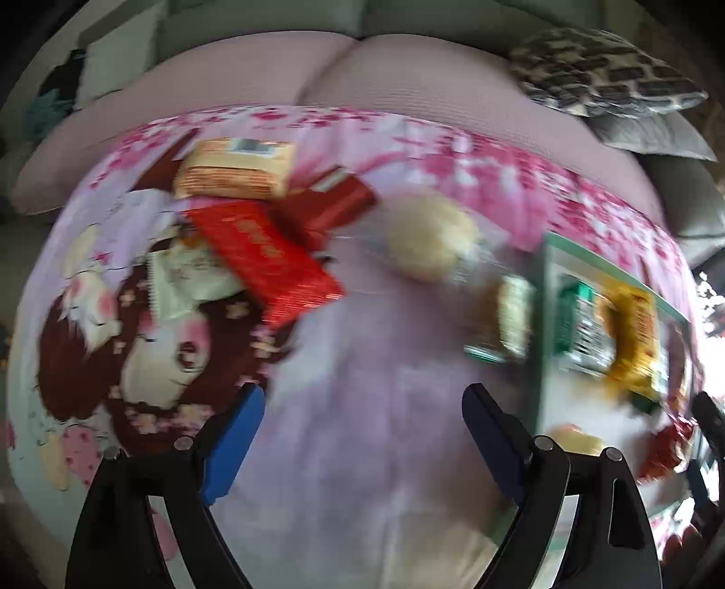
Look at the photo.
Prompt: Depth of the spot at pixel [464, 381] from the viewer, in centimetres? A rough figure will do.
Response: 17 centimetres.

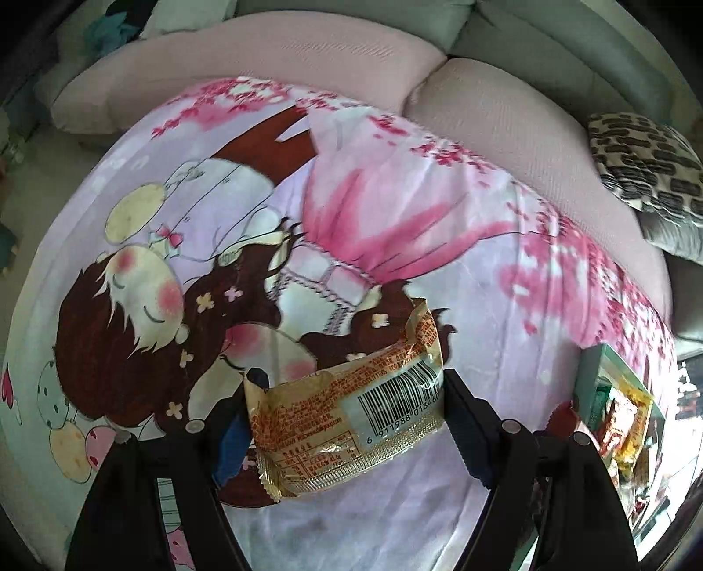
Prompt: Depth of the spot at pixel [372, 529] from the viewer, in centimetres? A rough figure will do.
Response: 14 centimetres.

